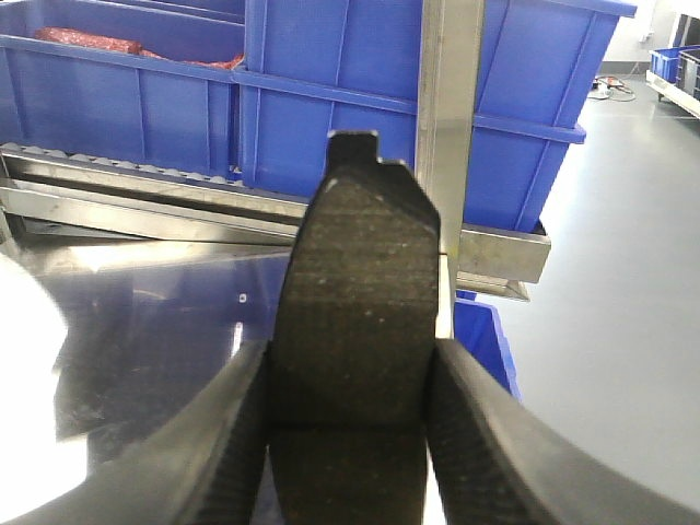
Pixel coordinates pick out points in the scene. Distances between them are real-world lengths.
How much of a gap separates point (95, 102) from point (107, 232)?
0.650ft

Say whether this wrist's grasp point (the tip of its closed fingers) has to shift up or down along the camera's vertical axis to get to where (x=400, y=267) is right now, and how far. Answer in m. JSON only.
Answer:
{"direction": "up", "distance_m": 0.026}

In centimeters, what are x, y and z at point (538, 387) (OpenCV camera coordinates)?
(53.8, 40.5, 156.4)

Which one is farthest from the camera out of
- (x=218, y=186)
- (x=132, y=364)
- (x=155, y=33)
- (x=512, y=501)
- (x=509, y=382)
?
(x=509, y=382)

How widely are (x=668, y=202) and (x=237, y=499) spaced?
288.9 cm

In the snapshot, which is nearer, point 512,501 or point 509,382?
point 512,501

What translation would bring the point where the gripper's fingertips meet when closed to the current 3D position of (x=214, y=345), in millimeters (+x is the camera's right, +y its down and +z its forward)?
(-139, 73, 444)

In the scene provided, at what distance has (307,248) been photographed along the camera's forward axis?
0.11m

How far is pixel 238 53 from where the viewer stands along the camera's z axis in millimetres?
1020

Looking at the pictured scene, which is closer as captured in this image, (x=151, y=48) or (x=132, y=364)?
(x=132, y=364)

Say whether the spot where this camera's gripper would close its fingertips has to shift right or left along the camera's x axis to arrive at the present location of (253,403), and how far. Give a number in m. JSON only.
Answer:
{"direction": "left", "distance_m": 0.017}

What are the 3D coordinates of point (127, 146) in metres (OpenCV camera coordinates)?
(-0.342, -0.154, 0.844)

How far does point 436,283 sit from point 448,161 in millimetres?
563

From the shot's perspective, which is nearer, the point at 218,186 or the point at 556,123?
the point at 556,123

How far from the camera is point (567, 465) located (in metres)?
0.07

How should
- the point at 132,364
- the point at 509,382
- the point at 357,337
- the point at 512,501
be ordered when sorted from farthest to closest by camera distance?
the point at 509,382, the point at 132,364, the point at 357,337, the point at 512,501

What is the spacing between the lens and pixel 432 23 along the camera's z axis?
58.6cm

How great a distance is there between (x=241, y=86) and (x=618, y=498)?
2.430 feet

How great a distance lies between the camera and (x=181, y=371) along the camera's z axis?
53.0cm

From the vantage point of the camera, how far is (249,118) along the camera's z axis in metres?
0.76

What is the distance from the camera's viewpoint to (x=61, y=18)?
100.8 cm

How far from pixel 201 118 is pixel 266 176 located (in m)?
0.13

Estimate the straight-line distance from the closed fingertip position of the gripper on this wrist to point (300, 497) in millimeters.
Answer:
29

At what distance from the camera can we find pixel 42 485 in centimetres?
42.0

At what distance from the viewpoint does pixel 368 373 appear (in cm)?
11.5

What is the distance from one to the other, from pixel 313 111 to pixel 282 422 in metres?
0.66

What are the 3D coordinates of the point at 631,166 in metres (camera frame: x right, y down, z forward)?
(1.485, -0.418, 2.896)
